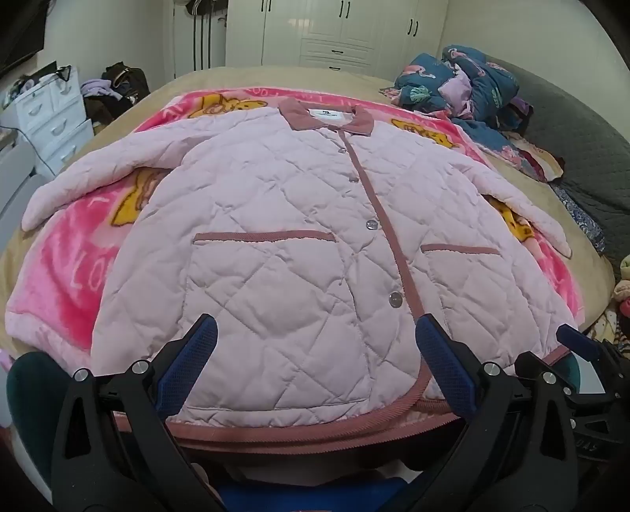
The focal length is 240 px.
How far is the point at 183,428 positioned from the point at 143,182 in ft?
1.198

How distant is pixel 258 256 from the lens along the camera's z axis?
0.717 ft

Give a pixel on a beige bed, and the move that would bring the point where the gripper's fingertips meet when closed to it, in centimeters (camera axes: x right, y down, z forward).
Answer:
[244,77], offset (-36.5, -93.6, 85.8)

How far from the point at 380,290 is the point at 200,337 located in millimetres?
172

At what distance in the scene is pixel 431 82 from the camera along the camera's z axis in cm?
82.9

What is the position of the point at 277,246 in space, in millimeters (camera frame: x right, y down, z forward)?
(-36, -4, 228)

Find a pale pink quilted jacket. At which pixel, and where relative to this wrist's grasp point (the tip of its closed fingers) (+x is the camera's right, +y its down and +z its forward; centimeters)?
(284, 236), offset (-3.0, -4.9, 11.0)

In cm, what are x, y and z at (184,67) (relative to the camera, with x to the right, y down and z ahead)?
(-176.9, -248.2, 221.0)

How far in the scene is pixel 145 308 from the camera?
165mm

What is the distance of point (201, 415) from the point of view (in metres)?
0.139

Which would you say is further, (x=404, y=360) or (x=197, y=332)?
(x=404, y=360)

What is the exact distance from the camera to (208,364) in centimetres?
15.5

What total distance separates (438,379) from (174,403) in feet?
0.334

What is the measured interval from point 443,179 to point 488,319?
0.975 ft

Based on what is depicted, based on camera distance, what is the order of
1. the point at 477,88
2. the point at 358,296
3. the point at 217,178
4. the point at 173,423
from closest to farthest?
the point at 173,423 → the point at 358,296 → the point at 217,178 → the point at 477,88

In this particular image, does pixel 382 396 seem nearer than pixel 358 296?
Yes

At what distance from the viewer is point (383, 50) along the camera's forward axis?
76.92 inches

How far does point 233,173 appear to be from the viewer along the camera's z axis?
320 mm

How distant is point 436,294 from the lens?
8.77 inches

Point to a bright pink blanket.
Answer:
[66,271]
